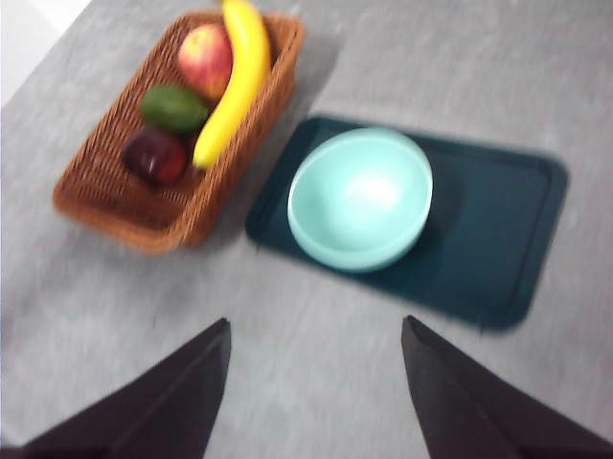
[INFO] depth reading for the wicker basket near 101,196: 49.7 cm
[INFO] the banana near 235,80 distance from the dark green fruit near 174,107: 7.3 cm
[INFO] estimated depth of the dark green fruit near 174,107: 47.5 cm
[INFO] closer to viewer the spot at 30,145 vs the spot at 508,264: the spot at 508,264
